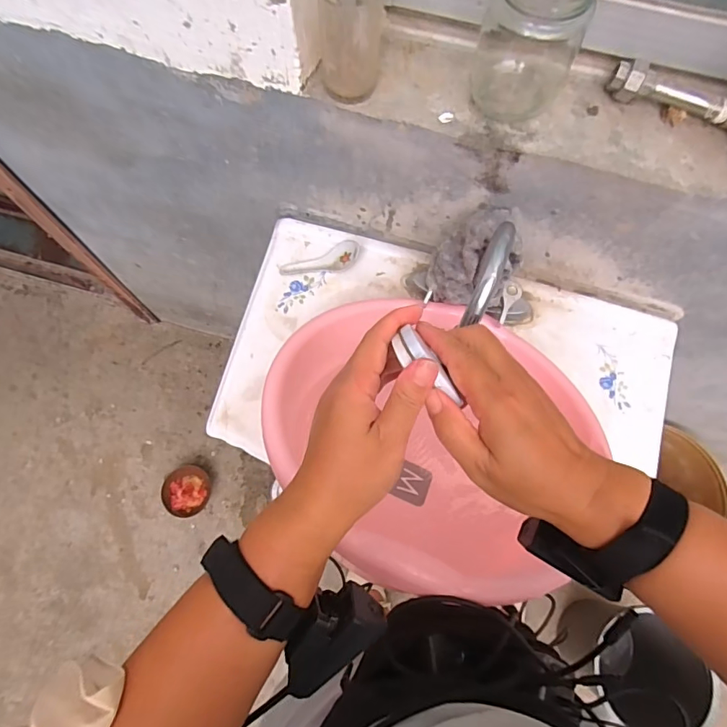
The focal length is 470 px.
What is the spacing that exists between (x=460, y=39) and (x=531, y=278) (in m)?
0.322

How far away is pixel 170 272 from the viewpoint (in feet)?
3.529

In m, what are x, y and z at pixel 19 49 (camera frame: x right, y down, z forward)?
(-0.402, -0.368, 0.545)

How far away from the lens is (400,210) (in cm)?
62.2

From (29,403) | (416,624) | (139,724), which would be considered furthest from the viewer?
(29,403)

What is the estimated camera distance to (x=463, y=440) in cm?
27.5

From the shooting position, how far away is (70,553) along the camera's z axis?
125.9 centimetres

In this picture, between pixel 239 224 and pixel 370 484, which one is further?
pixel 239 224

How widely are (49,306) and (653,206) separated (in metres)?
1.618

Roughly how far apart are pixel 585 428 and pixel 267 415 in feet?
1.201

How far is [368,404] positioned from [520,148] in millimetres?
358

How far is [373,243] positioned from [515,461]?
500 millimetres

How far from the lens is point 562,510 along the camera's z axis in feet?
0.868

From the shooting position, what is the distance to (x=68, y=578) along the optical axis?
1.246 meters

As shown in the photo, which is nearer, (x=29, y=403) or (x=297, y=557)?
(x=297, y=557)

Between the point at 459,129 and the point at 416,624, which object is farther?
the point at 459,129

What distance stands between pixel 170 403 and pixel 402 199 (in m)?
1.041

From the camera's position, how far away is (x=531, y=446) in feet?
0.866

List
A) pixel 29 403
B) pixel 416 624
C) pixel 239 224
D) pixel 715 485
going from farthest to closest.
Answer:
pixel 29 403 → pixel 715 485 → pixel 239 224 → pixel 416 624

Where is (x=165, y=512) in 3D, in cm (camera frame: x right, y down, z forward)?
(-56.5, 42.5, 132.7)

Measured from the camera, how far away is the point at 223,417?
2.103 ft

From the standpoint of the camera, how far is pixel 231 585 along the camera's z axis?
10.51 inches

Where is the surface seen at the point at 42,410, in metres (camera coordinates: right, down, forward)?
(-0.955, 0.138, 1.383)
